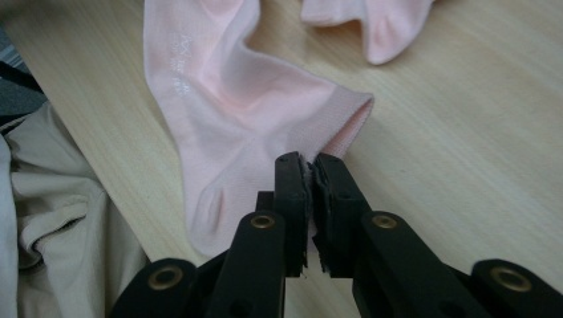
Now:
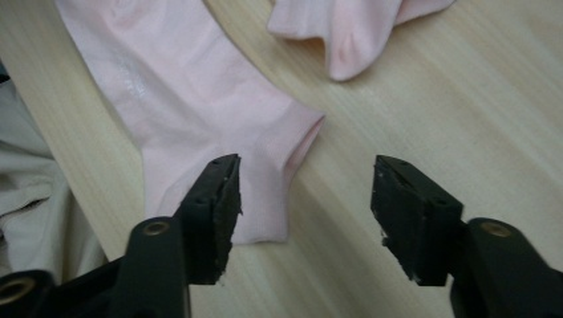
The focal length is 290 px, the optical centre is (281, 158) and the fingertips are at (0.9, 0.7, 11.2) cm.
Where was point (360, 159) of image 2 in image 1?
[409, 141]
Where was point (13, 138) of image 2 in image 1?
[46, 161]
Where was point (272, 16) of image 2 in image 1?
[304, 6]
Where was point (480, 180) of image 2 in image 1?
[546, 150]
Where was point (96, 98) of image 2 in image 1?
[131, 107]
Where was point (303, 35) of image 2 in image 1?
[339, 19]
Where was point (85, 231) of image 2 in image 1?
[123, 246]
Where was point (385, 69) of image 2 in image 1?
[423, 48]
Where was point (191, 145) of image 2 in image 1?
[226, 143]
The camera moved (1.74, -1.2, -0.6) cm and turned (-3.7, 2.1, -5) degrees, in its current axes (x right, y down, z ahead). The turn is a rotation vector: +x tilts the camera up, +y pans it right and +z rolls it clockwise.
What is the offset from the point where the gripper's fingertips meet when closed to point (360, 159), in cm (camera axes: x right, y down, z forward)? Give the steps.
Same point in image 1: (409, 141)
Lens distortion: small
Corrected for the turn = (409, 141) rotated by (3.7, -2.1, 5) degrees = (399, 133)
Disparity in x = 399 - 360 = 39 px
Pixels from centre = 399 - 281 = 118 px
Depth = (focal length · move right - pixels from centre · move ahead) / disparity = (290 · 1.74 - 118 · (-0.6)) / 39 = (504.6 - (-70.8)) / 39 = 575.4 / 39 = 14.8 cm
Right of the camera = (x - centre x) · depth / focal length = (360 - 281) · 14.8 / 290 = 4.0 cm
Down from the camera = (y - centre y) · depth / focal length = (159 - 158) · 14.8 / 290 = 0.1 cm
From the fingertips = (right, down, depth) - fingertips = (4.0, 0.1, 14.8) - (0.9, 0.7, 11.2) = (3.1, -0.6, 3.6) cm
Would the fingertips close on that exact spot? no
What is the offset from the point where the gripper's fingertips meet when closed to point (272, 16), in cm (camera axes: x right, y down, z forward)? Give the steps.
Same point in image 1: (304, 6)
Lens distortion: small
Corrected for the turn = (304, 6) rotated by (3.7, -2.1, 5) degrees = (308, -16)
Disparity in x = 308 - 272 = 36 px
Pixels from centre = 308 - 281 = 27 px
Depth = (focal length · move right - pixels from centre · move ahead) / disparity = (290 · 1.74 - 27 · (-0.6)) / 36 = (504.6 - (-16.2)) / 36 = 520.8 / 36 = 14.5 cm
Right of the camera = (x - centre x) · depth / focal length = (272 - 281) · 14.5 / 290 = -0.5 cm
Down from the camera = (y - centre y) · depth / focal length = (16 - 158) · 14.5 / 290 = -7.1 cm
From the fingertips = (right, down, depth) - fingertips = (-0.5, -7.1, 14.5) - (0.9, 0.7, 11.2) = (-1.4, -7.8, 3.3) cm
Would the fingertips close on that exact spot? no
